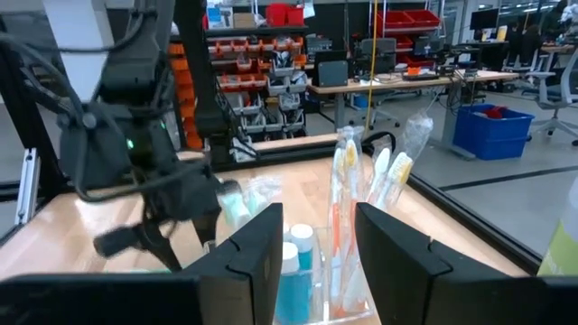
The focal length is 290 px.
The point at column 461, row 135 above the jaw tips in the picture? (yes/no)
yes
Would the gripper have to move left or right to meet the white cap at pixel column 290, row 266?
left
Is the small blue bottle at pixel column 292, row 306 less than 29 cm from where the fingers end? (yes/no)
yes
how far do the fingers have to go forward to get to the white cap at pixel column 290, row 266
12.8 cm
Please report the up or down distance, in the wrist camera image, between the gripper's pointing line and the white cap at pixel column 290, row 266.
13.2 cm down
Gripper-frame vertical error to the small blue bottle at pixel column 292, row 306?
18.5 cm down
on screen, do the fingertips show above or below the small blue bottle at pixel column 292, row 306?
above
